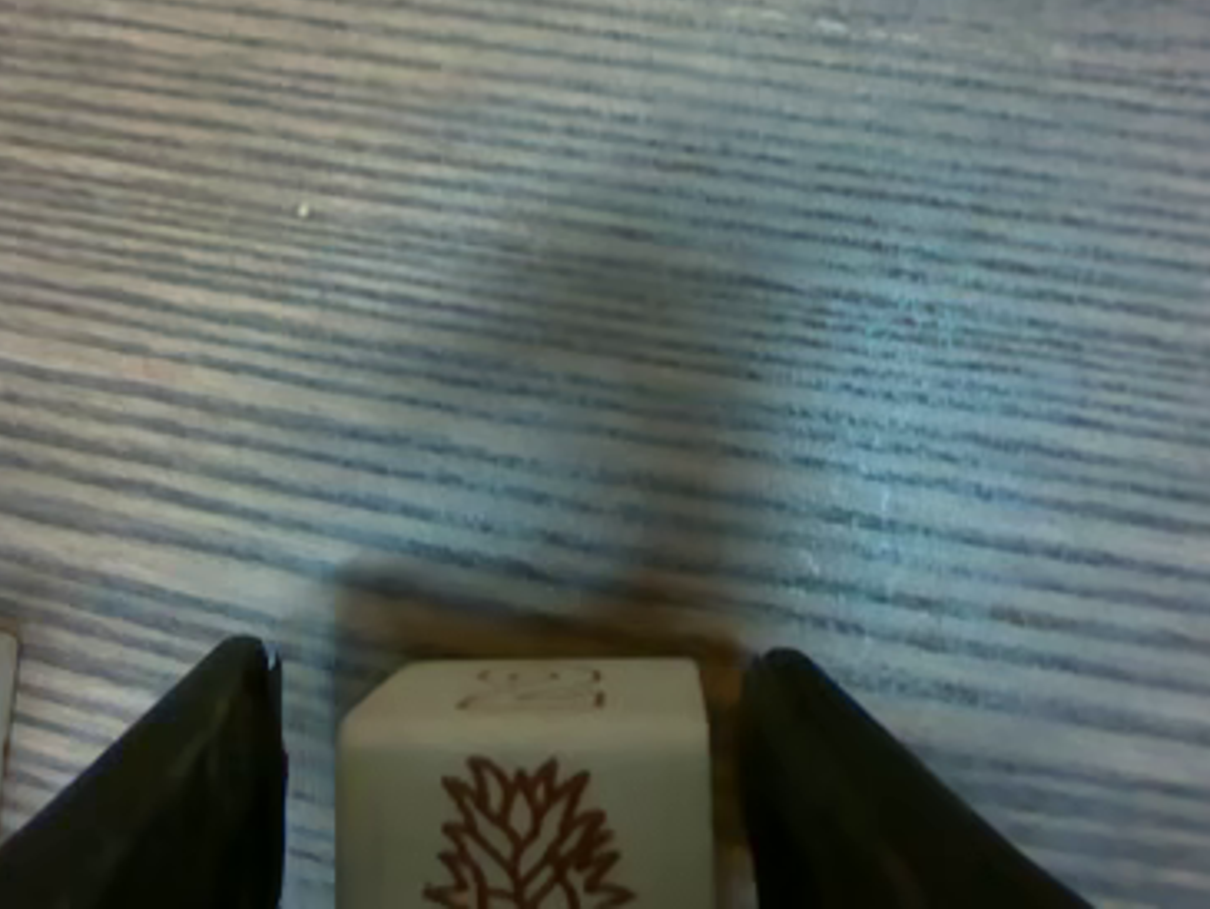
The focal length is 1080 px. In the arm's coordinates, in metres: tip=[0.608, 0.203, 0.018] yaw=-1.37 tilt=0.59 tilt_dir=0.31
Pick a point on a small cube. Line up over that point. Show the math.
Small cube: pixel (522, 761)
Going straight down, the gripper lands at: (535, 702)
Gap right in the image: about -0.001 m
Gap up in the image: about -0.003 m
Image right, in the arm's axes = (cos(yaw), sin(yaw)) = (cos(-1.37), sin(-1.37)) = (0.199, -0.980)
Image up, in the arm's axes = (-sin(yaw), cos(yaw)) = (0.980, 0.199)
Move = gap right * image right + gap up * image up = -0.001 * (0.199, -0.980) + (-0.003) * (0.980, 0.199) = (-0.003, 0.000) m
Goal = tip + move = (0.608, 0.203) + (-0.003, 0.000) = (0.605, 0.203) m
Distance to move = sqrt((-0.003)^2 + 0.000^2) = 0.003 m
Already lined up (within 0.02 m)? 0.003 < 0.02, so yes
